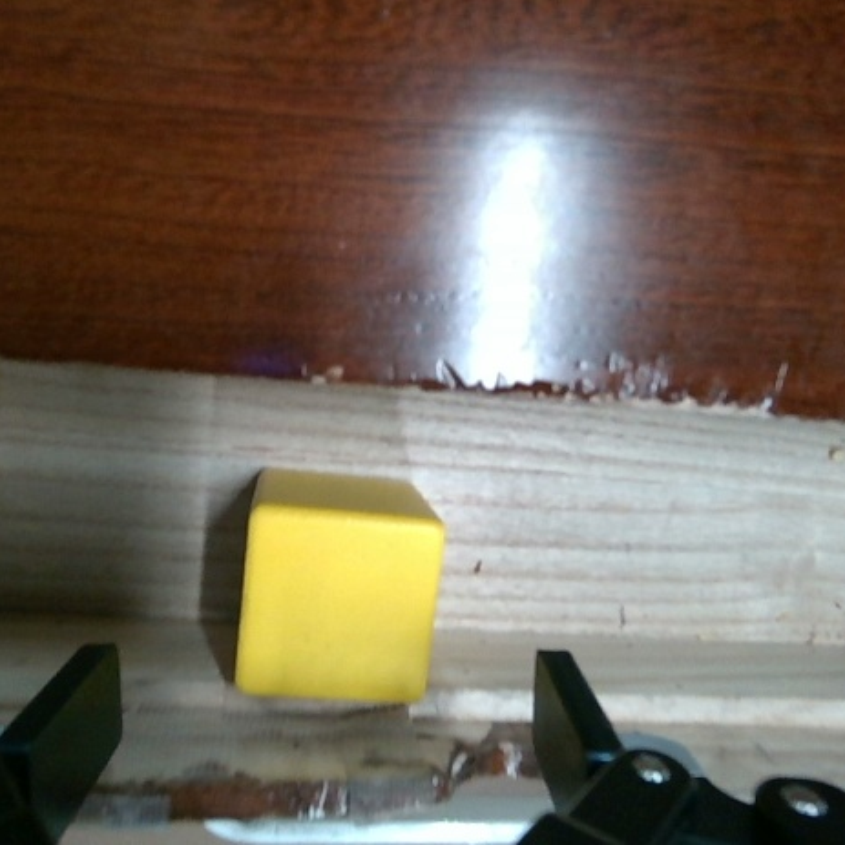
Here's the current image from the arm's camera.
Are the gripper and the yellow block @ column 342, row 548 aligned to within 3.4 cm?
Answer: Yes
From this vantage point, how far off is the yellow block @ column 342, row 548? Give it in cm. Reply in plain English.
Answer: It's 17.6 cm away.
